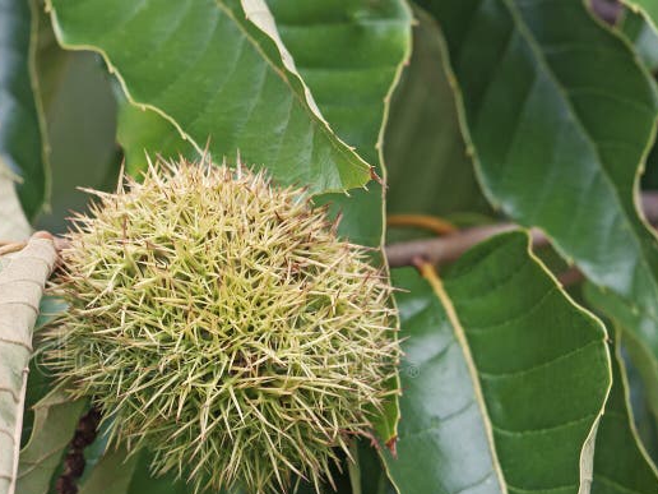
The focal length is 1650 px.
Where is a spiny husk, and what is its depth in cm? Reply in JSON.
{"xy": [223, 327], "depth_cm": 31.8}
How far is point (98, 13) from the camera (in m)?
0.377
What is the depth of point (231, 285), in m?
0.319
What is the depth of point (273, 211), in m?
0.329
